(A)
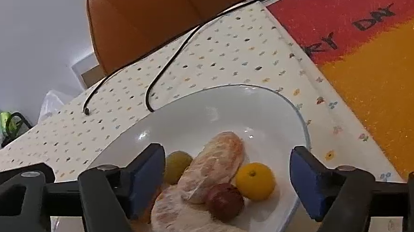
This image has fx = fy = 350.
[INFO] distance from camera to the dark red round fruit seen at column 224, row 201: 209 millimetres
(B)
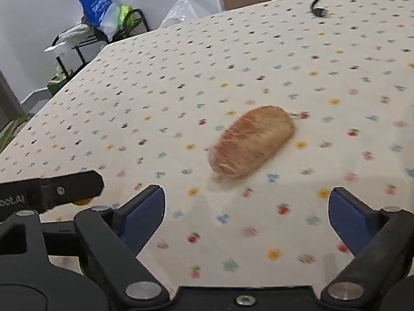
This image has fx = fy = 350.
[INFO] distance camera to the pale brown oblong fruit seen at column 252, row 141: 236 millimetres
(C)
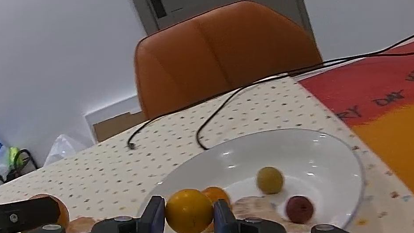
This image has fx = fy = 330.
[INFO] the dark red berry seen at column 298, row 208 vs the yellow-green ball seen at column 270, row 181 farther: The yellow-green ball
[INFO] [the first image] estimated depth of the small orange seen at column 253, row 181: 210 millimetres
